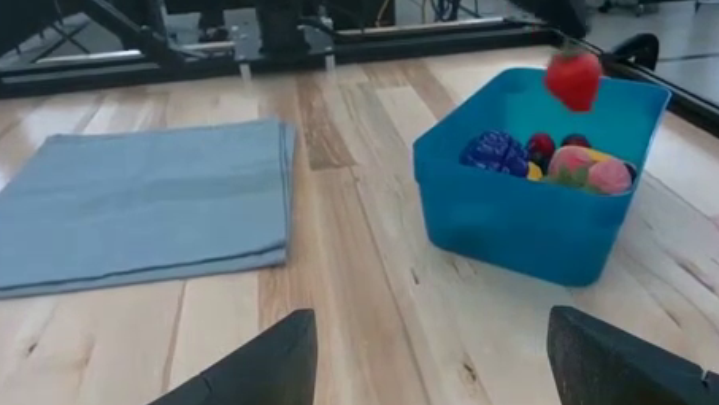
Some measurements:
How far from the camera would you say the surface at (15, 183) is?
I'd say 43.9 cm.
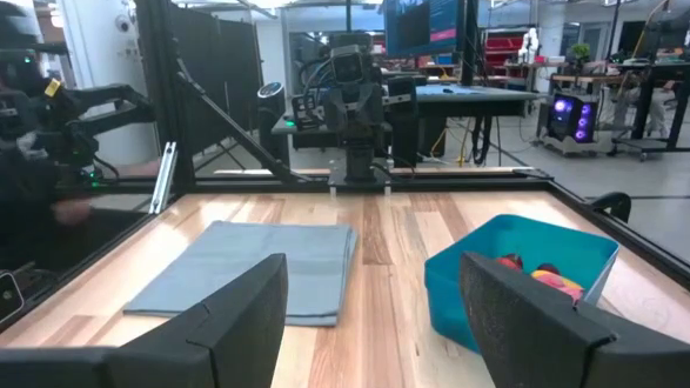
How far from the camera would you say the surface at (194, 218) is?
I'd say 65.0 cm.
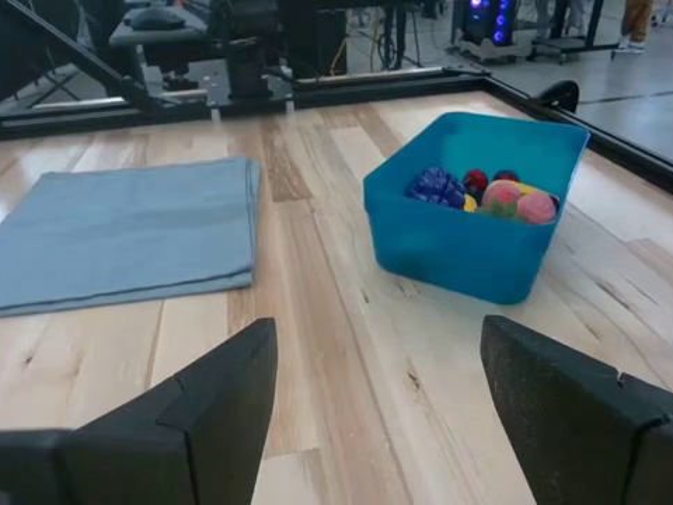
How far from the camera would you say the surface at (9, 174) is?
I'd say 51.5 cm.
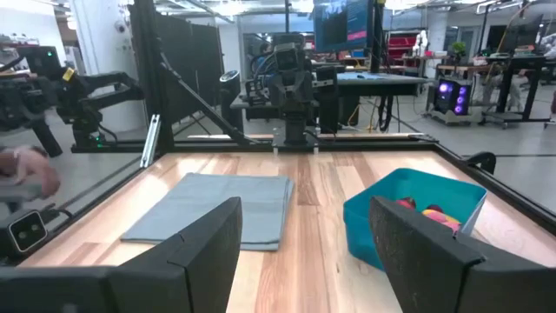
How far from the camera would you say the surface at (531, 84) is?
I'd say 371.2 cm.
